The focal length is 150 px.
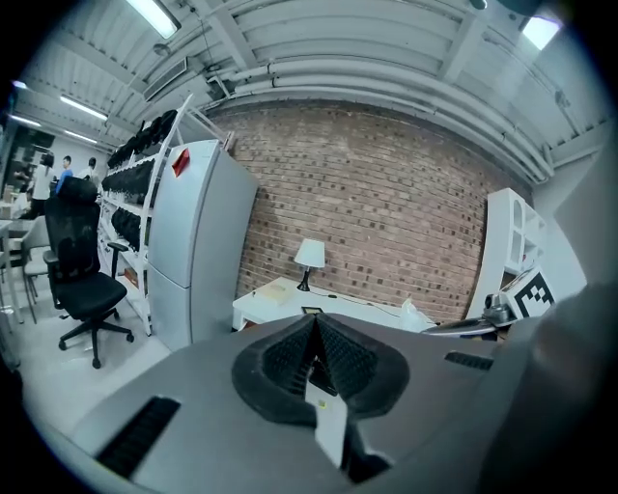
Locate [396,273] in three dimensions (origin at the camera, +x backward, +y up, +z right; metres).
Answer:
(-1.045, -0.225, 0.672)

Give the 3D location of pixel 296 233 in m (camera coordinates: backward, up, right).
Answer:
(-1.172, 0.098, -0.113)

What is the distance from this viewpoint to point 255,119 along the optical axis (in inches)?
48.80

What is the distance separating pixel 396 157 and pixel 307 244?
105.1 centimetres

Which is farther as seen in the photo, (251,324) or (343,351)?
(251,324)

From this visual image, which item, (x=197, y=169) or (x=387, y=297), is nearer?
(x=197, y=169)

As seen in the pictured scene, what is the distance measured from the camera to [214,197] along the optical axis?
2.456 feet

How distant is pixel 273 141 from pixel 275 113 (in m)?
0.392

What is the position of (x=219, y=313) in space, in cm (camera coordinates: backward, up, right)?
(-100.6, -55.1, -73.6)

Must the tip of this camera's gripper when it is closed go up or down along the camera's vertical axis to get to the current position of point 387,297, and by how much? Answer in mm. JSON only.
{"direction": "down", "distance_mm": 369}

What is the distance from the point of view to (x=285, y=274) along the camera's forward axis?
1.190 m

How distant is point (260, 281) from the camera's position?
48.28 inches

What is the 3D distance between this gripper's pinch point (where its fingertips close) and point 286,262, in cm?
110.3

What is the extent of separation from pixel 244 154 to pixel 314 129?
2.359ft

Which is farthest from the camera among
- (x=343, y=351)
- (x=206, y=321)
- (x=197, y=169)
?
(x=206, y=321)

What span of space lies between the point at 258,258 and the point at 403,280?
121.9cm

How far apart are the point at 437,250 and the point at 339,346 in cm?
137.5

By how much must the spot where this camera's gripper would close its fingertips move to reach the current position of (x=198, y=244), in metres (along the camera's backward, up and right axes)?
(-0.603, 0.056, -0.649)

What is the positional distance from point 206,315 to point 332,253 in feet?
3.464

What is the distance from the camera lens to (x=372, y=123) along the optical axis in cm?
105.1

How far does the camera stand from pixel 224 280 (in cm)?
101.3

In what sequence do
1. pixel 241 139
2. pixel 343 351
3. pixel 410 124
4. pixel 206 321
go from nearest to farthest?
pixel 343 351, pixel 206 321, pixel 410 124, pixel 241 139

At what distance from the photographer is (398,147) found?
102.0 cm

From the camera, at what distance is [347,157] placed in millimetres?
1096

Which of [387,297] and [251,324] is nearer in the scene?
[251,324]

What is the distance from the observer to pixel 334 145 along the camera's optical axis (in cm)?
111.0

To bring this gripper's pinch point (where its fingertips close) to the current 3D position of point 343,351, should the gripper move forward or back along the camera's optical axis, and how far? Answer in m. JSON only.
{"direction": "back", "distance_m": 0.042}
